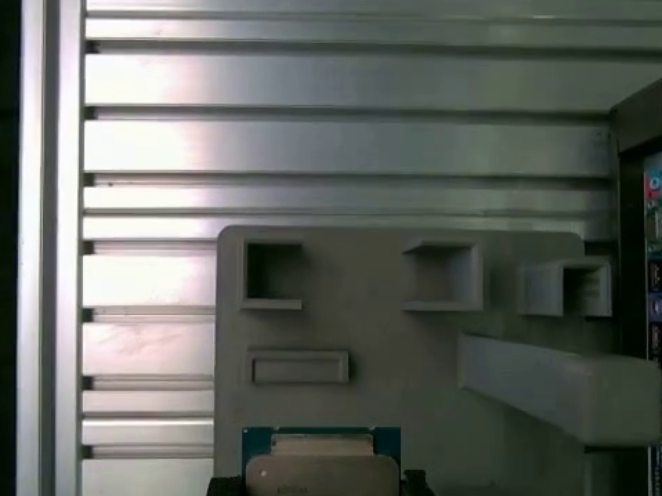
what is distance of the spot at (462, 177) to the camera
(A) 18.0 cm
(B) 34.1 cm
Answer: B
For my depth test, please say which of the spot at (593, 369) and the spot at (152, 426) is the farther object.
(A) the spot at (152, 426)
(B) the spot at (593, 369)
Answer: A
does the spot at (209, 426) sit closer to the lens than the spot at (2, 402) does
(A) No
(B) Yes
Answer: B
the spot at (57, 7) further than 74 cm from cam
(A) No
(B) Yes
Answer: A
